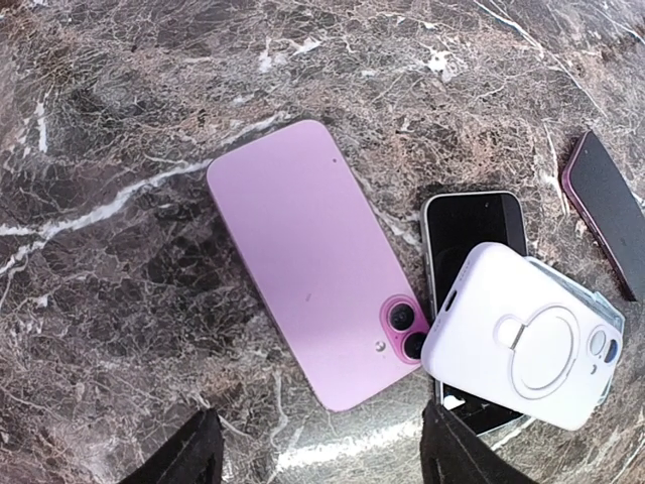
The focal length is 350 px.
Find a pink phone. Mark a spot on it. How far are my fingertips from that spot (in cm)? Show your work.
Where the fingertips would meet: at (322, 426), depth ≈ 9.2 cm
Pink phone: at (324, 266), depth ≈ 17.0 cm
Ahead = object depth − fingertip depth = 17.0 − 9.2 = 7.8 cm
Right of the fingertips ≈ 0.2 cm
Down from the fingertips ≈ -4.3 cm
Distance = √(ahead² + right² + down²) = √(7.8² + 0.2² + (-4.3)²) = 8.9 cm
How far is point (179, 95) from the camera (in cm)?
17.6
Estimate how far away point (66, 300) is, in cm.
15.5
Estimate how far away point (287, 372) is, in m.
0.169
